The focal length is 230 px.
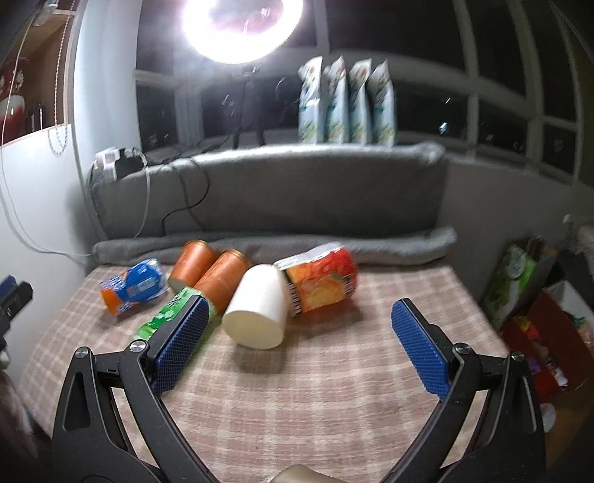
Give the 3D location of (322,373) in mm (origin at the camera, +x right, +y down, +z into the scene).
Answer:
(28, 158, 226)

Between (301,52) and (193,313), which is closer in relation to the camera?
(193,313)

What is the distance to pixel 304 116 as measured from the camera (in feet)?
1.684

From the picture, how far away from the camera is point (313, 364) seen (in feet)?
0.785

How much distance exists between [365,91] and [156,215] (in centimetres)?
57.5

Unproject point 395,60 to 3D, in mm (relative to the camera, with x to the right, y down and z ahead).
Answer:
(498, -896, 839)

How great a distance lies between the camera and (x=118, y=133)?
1.730 feet

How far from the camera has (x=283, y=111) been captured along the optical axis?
41.51 inches

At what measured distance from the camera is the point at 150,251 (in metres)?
0.433

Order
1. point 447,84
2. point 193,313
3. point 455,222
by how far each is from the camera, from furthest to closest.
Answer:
point 447,84
point 455,222
point 193,313

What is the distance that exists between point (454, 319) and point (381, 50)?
1228 mm

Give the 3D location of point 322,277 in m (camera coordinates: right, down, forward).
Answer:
(0.031, 0.053, 0.282)

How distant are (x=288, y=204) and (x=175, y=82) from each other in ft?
3.307

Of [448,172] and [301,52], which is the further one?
[301,52]

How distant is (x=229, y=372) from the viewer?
23.0 cm

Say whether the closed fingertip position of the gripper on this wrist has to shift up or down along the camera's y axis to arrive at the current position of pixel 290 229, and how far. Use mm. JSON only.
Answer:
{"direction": "up", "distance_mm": 47}

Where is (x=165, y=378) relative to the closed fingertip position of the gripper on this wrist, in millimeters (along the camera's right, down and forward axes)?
(-51, 18, -66)

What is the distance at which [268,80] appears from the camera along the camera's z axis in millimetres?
962

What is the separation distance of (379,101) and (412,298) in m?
0.465

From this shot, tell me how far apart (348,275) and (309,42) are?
1.130 meters

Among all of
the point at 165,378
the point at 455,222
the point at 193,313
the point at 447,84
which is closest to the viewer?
the point at 165,378

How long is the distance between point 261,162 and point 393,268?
0.303m

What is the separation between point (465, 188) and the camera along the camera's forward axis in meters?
0.382

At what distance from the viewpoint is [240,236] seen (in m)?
0.434

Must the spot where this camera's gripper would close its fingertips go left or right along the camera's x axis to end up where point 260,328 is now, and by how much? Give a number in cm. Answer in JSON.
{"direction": "left", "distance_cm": 4.3}

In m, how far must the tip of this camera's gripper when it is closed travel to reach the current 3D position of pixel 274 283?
0.151

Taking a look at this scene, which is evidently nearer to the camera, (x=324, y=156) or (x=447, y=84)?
(x=324, y=156)
